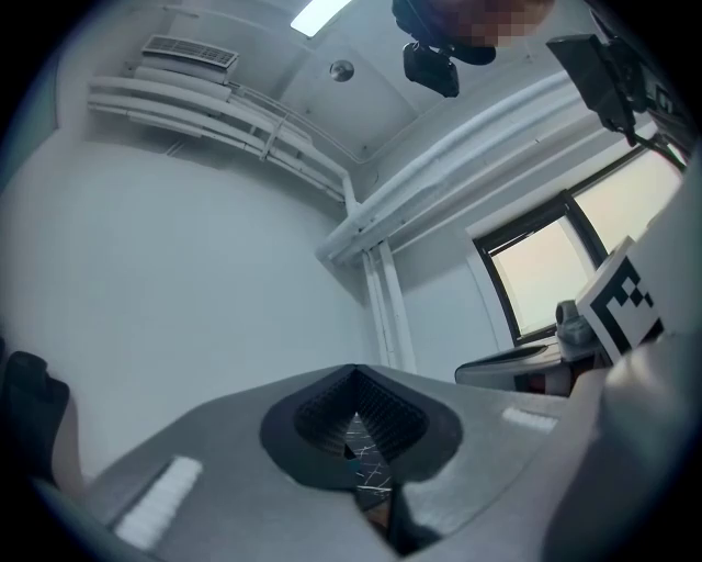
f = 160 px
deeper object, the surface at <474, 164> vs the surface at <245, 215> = surface at <245, 215>
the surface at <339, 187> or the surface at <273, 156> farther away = surface at <339, 187>
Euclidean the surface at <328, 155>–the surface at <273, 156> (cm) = 61.6
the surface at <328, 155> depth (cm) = 149.2
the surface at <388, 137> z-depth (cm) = 150.0
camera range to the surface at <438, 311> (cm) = 108.2
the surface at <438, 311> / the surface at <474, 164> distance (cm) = 99.2
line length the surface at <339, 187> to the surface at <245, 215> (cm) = 96.2
